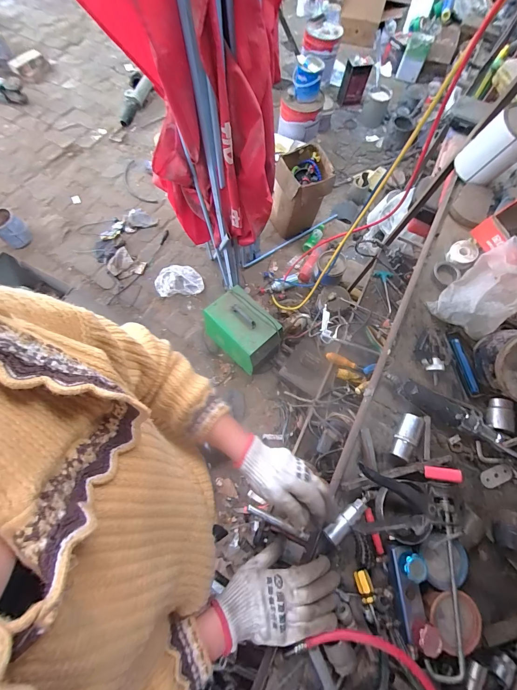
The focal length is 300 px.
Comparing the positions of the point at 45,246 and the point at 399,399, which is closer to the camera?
the point at 399,399

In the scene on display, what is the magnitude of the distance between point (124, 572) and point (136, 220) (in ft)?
6.170

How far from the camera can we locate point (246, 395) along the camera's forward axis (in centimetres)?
157.4

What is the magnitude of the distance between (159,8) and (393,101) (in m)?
2.252

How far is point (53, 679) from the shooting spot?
0.183 m

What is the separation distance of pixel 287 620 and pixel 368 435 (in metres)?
0.298

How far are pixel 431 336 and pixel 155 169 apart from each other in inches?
39.48

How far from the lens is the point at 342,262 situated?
1.539 meters

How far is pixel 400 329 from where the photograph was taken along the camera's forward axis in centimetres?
63.2

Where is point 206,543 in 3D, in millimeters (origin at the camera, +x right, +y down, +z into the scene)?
(-64, 243, 372)

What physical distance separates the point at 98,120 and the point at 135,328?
2.153 metres

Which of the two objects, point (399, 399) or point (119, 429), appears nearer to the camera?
point (119, 429)

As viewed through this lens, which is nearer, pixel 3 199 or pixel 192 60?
pixel 192 60

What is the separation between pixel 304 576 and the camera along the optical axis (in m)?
0.455

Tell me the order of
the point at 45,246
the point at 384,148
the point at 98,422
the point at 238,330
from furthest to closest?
the point at 384,148, the point at 45,246, the point at 238,330, the point at 98,422

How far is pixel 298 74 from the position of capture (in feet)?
5.637

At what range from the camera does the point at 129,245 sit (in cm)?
173.6

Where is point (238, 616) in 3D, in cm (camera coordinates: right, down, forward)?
(-2.8, 37.7, 42.2)

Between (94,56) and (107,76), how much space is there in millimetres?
213

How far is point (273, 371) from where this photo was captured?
1.570 m

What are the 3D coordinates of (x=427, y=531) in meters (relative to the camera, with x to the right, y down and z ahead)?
(0.263, 0.289, 0.473)

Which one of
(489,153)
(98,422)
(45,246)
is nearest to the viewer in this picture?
(98,422)

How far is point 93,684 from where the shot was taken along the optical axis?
212 millimetres
